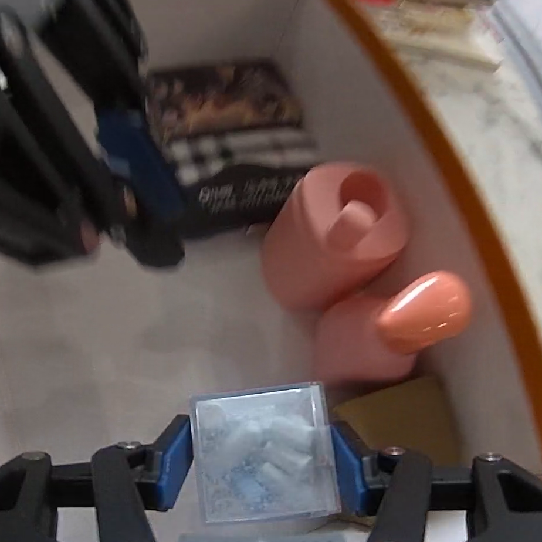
**Question:** Which way must the pink pump bottle move to reach the pink cup, left or right?
**Answer:** Left

**Question:** If the fingers spread to 4 cm, is the pink cup narrow enough for them?
**Answer:** Nope

**Question:** The pink cup remains still. In the picture, must the brown carton at (405, 416) travel down or up to get to it?
**Answer:** Up

**Question:** To bring the pink pump bottle over to the brown carton at (405, 416), does the robot need to move it down or up in the image?
**Answer:** Down

